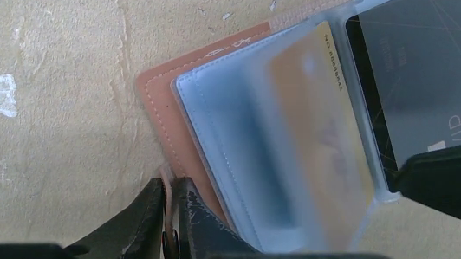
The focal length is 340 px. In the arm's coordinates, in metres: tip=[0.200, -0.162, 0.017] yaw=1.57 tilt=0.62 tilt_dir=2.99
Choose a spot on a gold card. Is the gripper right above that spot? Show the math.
Gold card: at (315, 129)
Spot straight below the gripper: (170, 180)
Error right in the image ≈ 0.063 m
Error up in the image ≈ 0.024 m
Image right, in the arm's axes = (cos(yaw), sin(yaw)) = (cos(1.57), sin(1.57)) = (0.001, 1.000)
Image up, in the arm's axes = (-sin(yaw), cos(yaw)) = (-1.000, 0.001)
Move = error right × image right + error up × image up = 0.063 × (0.001, 1.000) + 0.024 × (-1.000, 0.001) = (-0.024, 0.063) m
New position = tip + move = (0.200, -0.162) + (-0.024, 0.063) = (0.176, -0.099) m
Length of the move = √((-0.024)² + 0.063²) = 0.067 m
Lined up (within 0.02 m)? 0.067 ≥ 0.02, so no
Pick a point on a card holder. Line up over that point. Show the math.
Card holder: at (161, 109)
Spot straight below the gripper: (170, 180)
Error right in the image ≈ -0.004 m
Error up in the image ≈ 0.033 m
Image right, in the arm's axes = (cos(yaw), sin(yaw)) = (cos(1.57), sin(1.57)) = (0.001, 1.000)
Image up, in the arm's axes = (-sin(yaw), cos(yaw)) = (-1.000, 0.001)
Move = error right × image right + error up × image up = -0.004 × (0.001, 1.000) + 0.033 × (-1.000, 0.001) = (-0.033, -0.004) m
New position = tip + move = (0.200, -0.162) + (-0.033, -0.004) = (0.167, -0.166) m
Length of the move = √((-0.033)² + (-0.004)²) = 0.033 m
Lined up before the move (within 0.02 m)? 0.033 ≥ 0.02, so no
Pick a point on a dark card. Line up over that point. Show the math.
Dark card: at (414, 65)
Spot straight below the gripper: (170, 180)
Error right in the image ≈ 0.104 m
Error up in the image ≈ 0.052 m
Image right, in the arm's axes = (cos(yaw), sin(yaw)) = (cos(1.57), sin(1.57)) = (0.001, 1.000)
Image up, in the arm's axes = (-sin(yaw), cos(yaw)) = (-1.000, 0.001)
Move = error right × image right + error up × image up = 0.104 × (0.001, 1.000) + 0.052 × (-1.000, 0.001) = (-0.052, 0.104) m
New position = tip + move = (0.200, -0.162) + (-0.052, 0.104) = (0.148, -0.058) m
Length of the move = √((-0.052)² + 0.104²) = 0.116 m
Lined up before the move (within 0.02 m)? 0.116 ≥ 0.02, so no
